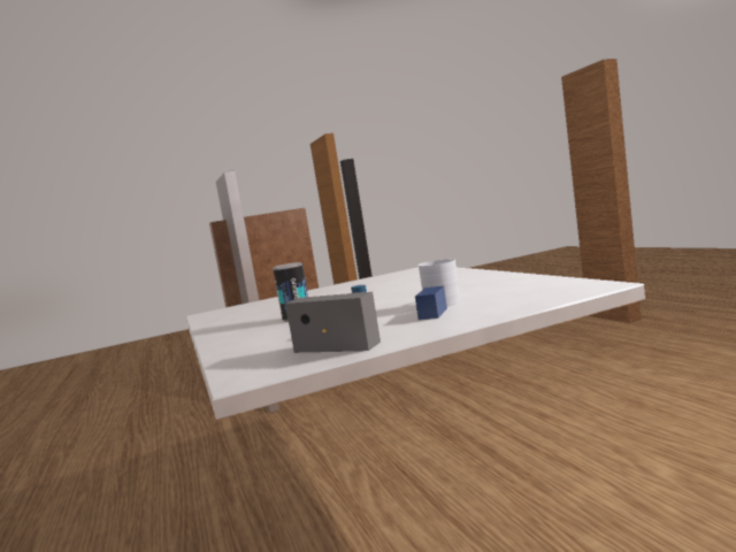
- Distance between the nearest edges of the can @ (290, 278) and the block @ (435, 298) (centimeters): 27.5 centimeters
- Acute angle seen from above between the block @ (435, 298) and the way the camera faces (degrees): 21 degrees
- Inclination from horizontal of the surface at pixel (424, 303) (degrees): 90 degrees
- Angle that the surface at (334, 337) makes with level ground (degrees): 90 degrees
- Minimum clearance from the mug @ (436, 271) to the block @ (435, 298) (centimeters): 1.0 centimeters
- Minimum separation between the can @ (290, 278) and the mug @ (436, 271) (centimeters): 25.6 centimeters
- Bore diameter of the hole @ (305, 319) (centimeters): 1.8 centimeters
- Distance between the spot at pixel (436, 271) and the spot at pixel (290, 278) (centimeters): 31.6 centimeters
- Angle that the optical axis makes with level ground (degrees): 7 degrees
